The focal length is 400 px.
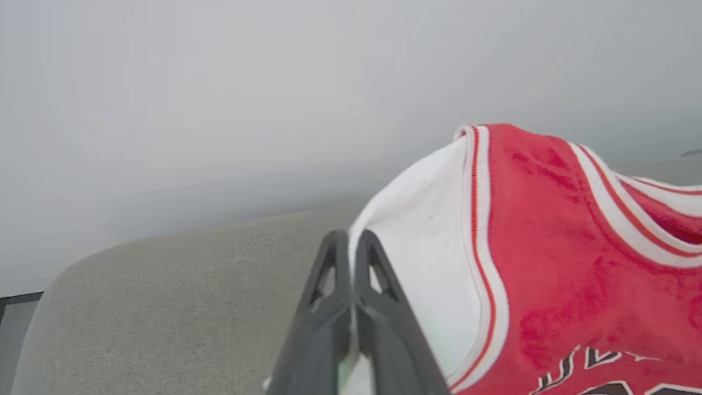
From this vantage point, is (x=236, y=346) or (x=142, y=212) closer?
(x=236, y=346)

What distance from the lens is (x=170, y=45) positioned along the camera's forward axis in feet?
1.191

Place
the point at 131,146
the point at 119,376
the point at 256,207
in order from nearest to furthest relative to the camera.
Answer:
the point at 119,376 < the point at 131,146 < the point at 256,207

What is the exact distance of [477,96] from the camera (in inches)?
18.32

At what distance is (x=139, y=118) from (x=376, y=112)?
26.5 centimetres

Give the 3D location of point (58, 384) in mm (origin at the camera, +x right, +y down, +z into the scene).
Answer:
(-271, 174, 367)

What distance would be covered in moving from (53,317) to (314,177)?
329mm

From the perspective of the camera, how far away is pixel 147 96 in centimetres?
40.9

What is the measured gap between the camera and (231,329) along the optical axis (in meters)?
0.383

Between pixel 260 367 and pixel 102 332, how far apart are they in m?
0.168

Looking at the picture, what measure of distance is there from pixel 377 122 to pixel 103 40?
29.0cm

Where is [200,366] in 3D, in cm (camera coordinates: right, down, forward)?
(-13.7, 15.3, 36.6)

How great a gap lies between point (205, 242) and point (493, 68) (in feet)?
1.219

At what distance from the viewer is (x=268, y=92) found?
42.1 centimetres

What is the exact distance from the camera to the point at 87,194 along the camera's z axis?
52.4 centimetres

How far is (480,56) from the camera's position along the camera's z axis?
1.361 ft

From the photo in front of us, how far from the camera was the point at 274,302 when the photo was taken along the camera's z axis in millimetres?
397

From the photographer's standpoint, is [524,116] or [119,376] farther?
[524,116]

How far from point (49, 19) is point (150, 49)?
0.082 metres

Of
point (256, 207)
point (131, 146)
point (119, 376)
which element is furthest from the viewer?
point (256, 207)

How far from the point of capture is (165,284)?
416mm

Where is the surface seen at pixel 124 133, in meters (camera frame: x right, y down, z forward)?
(-0.257, -0.073, 0.448)

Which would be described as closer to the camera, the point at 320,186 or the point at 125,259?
the point at 125,259
